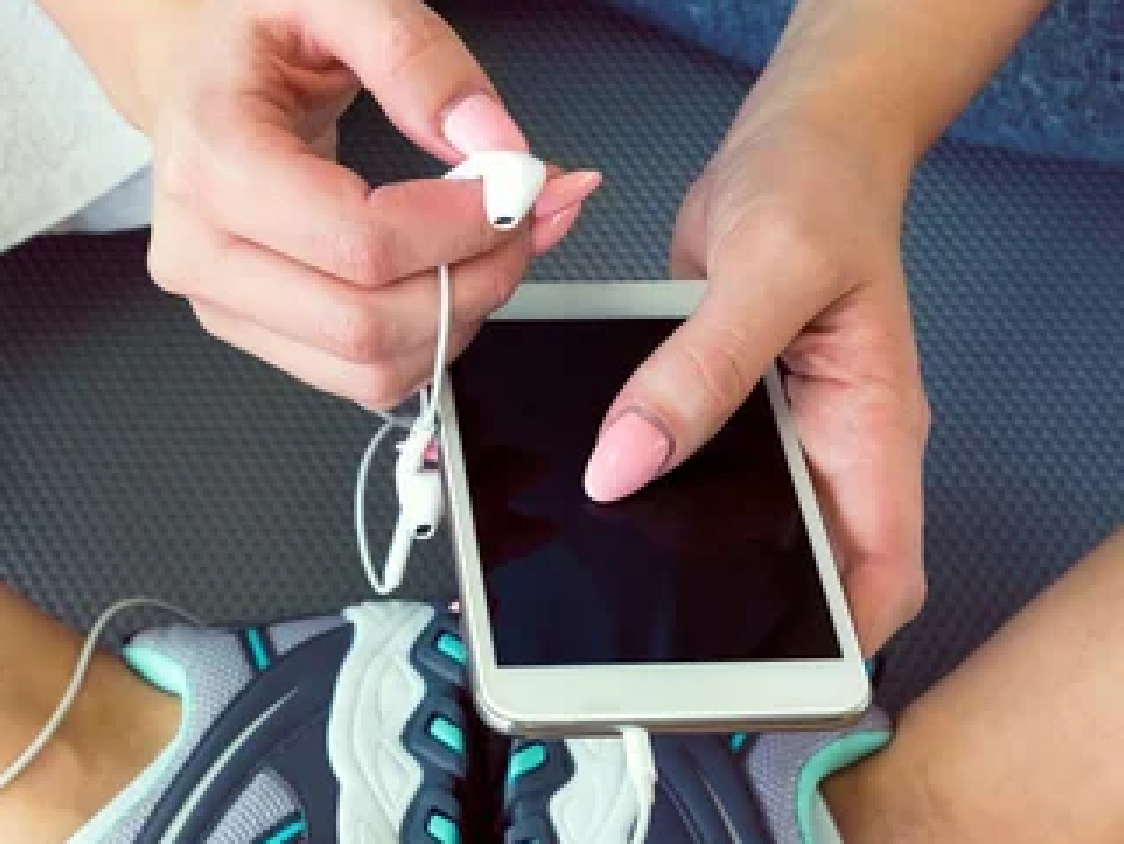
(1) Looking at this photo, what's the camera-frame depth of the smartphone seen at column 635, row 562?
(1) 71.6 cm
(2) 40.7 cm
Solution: 1
